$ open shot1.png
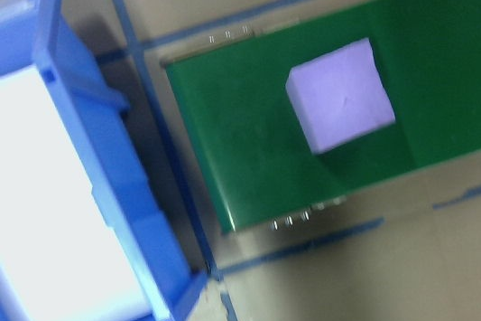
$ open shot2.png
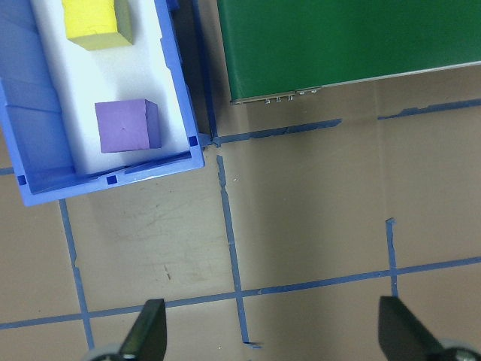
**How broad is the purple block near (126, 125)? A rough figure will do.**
Best guess: 3 inches.

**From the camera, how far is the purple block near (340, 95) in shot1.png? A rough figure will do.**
Its depth is about 13 inches.

